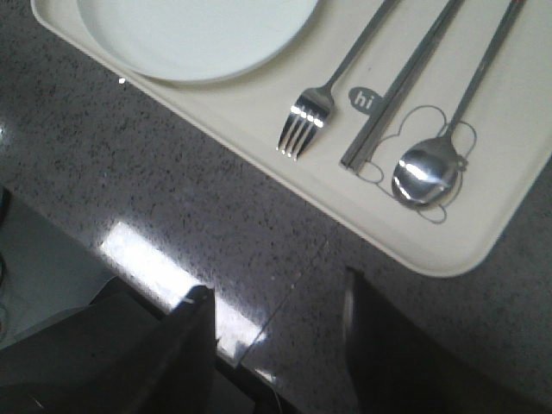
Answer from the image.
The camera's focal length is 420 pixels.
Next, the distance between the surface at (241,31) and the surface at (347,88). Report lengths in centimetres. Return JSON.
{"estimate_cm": 8.8}
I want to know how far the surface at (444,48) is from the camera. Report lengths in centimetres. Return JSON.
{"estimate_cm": 29.8}
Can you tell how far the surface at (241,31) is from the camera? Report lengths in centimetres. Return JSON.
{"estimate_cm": 31.1}
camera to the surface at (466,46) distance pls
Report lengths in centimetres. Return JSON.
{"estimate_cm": 29.7}
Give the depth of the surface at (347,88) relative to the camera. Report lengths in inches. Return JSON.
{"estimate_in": 11.7}
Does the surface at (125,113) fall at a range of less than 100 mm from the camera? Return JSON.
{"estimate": false}
